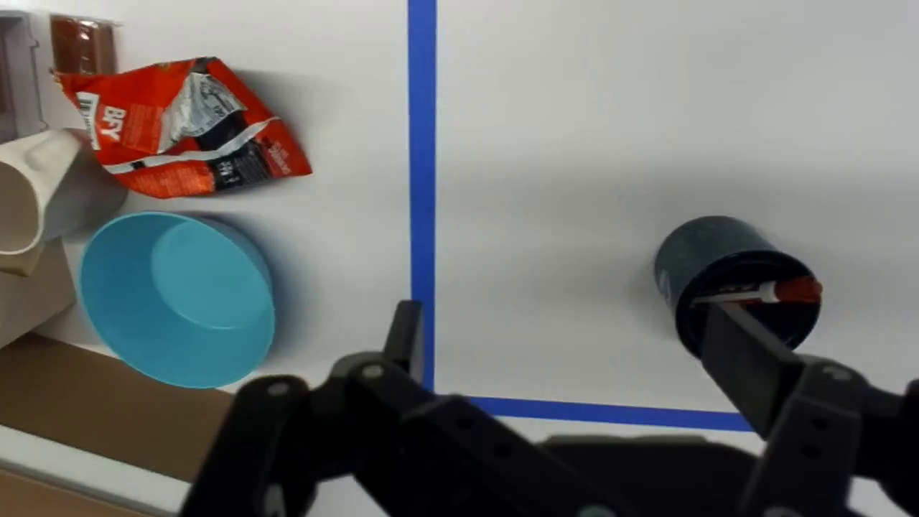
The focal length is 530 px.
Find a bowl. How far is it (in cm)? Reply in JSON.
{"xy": [180, 298], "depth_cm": 53.6}
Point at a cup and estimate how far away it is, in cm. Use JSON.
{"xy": [707, 247], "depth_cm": 41.4}
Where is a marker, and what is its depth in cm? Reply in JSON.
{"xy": [793, 291], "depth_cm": 38.7}
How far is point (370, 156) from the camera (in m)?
0.465
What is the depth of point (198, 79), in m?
0.390
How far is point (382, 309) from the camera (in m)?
0.525
